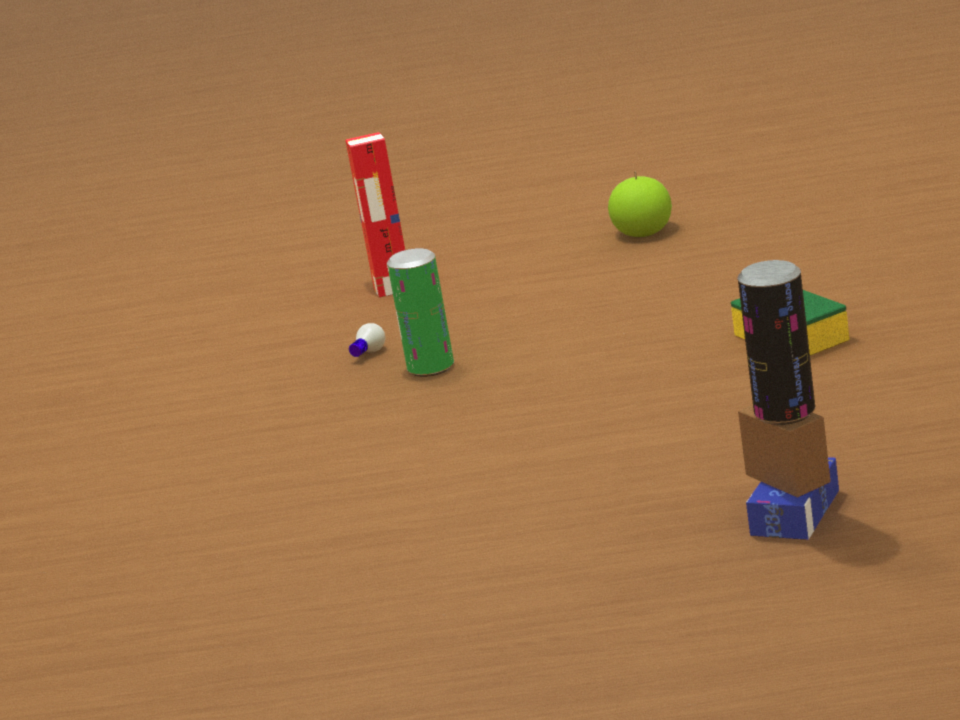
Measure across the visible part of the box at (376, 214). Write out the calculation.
Physical size ≈ 4.6 cm
Endpoints: (360, 218), (397, 211)
Apparent size = √((397 - 360)² + (218 - 211)²) = 38 px
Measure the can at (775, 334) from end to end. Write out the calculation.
Physical size ≈ 14.0 cm
Endpoints: (767, 261), (785, 424)
Apparent size = √((785 - 767)² + (424 - 261)²) = 164 px
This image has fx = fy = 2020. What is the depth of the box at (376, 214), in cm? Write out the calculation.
Distance from the camera = focal length × physical size / apparent size = 2020 × 4.6 / 38 = 244.5 cm
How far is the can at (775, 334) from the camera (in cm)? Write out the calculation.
Distance from the camera = focal length × physical size / apparent size = 2020 × 14.0 / 164 = 172.4 cm
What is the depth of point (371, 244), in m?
2.462
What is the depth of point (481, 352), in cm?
226.5
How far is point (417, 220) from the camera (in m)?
2.752
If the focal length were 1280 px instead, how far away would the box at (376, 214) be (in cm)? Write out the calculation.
Distance from the camera = focal length × physical size / apparent size = 1280 × 4.6 / 38 = 154.9 cm
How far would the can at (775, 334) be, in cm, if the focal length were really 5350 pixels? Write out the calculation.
Distance from the camera = focal length × physical size / apparent size = 5350 × 14.0 / 164 = 456.7 cm
